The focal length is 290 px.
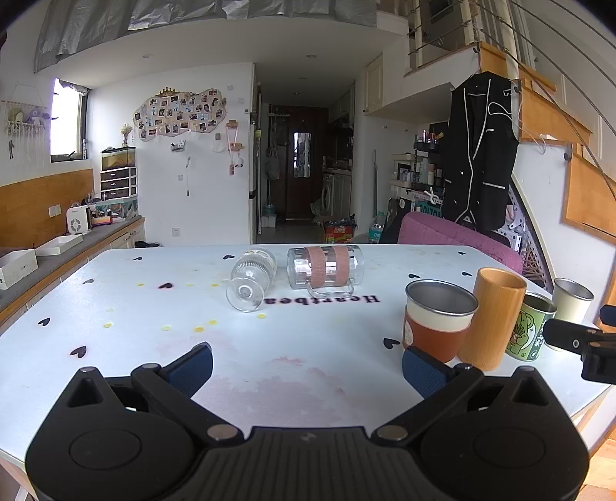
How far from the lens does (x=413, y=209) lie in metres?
1.615

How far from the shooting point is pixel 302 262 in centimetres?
48.0

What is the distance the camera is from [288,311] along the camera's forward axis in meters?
0.440

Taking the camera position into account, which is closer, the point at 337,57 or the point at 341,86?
the point at 337,57

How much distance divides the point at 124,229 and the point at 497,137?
249.2 centimetres

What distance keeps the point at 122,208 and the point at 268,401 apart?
2.497 metres

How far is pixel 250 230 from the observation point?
2.623 meters

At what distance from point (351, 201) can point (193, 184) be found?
1568mm

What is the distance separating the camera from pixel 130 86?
1.860m

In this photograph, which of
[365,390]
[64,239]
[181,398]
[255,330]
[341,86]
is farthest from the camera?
[341,86]

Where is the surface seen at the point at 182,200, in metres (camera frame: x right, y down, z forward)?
(-1.147, -0.737, 2.397)

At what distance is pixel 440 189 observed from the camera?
1503 millimetres

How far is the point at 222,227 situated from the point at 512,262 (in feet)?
7.727

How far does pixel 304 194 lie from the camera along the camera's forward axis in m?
4.462

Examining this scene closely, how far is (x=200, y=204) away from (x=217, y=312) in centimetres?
230.7

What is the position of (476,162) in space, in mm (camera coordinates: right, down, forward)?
(659, -462, 917)

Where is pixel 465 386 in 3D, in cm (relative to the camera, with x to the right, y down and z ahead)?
(5.0, 3.4, 7.8)

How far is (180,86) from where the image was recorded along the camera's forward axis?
1975 mm

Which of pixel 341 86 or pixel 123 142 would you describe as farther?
pixel 341 86

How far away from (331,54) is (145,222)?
2238 mm

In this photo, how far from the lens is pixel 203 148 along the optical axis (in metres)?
2.246

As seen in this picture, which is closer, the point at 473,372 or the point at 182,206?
the point at 473,372

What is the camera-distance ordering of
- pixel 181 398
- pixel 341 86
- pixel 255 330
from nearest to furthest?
pixel 181 398 < pixel 255 330 < pixel 341 86
